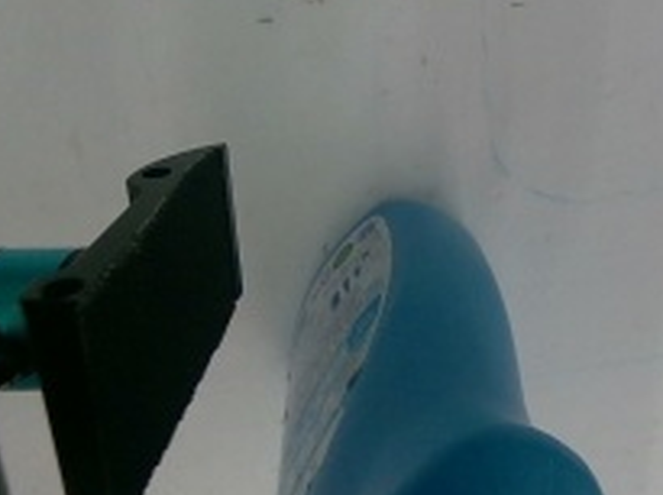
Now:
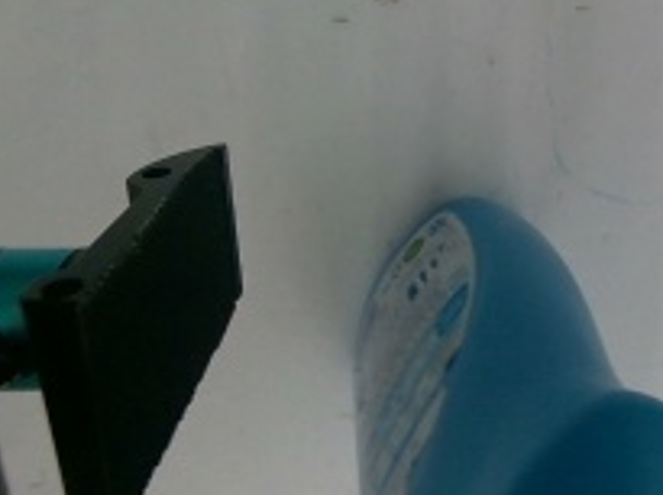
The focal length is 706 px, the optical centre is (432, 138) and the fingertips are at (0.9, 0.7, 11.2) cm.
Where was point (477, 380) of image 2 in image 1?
[370, 403]
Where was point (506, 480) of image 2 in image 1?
out of view
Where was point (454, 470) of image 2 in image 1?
out of view
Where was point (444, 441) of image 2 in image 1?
[333, 466]
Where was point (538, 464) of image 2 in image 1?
out of view
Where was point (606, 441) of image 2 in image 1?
[475, 478]
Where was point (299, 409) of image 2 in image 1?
[235, 414]
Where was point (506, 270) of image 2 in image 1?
[418, 281]
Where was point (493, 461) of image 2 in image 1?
[367, 493]
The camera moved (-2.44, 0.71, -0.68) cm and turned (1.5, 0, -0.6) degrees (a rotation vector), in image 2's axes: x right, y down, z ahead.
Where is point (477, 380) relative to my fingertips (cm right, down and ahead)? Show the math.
In image 1: (370, 403)
Lens distortion: small
With the camera's turn undone = (370, 403) rotated by (-1.5, 0, 0.6) degrees = (366, 424)
Disparity in x = 366 - 477 = -111 px
Pixels from centre = 366 - 432 = -66 px
Depth = (focal length * move right - pixels from centre * move ahead) / disparity = (706 * (-2.44) - (-66) * (-0.68)) / (-111) = (-1722.64 - 44.88) / (-111) = -1767.52 / (-111) = 15.9 cm
Right of the camera = (x - centre x) * depth / focal length = (477 - 432) * 15.9 / 706 = 1.0 cm
Down from the camera = (y - centre y) * depth / focal length = (380 - 138) * 15.9 / 706 = 5.5 cm
Offset = (right, down, depth) - fingertips = (1.0, 5.5, 15.9) - (0.9, 0.7, 11.2) = (0.1, 4.8, 4.7) cm
Would the fingertips close on that exact spot? no
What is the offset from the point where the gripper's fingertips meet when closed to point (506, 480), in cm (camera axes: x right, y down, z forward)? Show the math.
In image 1: out of view, so can't triangulate
Depth by eye: about 12.3 cm
Right of the camera = (x - centre x) * depth / focal length = (506 - 432) * 12.3 / 706 = 1.3 cm
Down from the camera = (y - centre y) * depth / focal length = (480 - 138) * 12.3 / 706 = 6.0 cm
Offset = (right, down, depth) - fingertips = (1.3, 6.0, 12.3) - (0.9, 0.7, 11.2) = (0.4, 5.3, 1.1) cm
Would the fingertips close on that exact spot? no
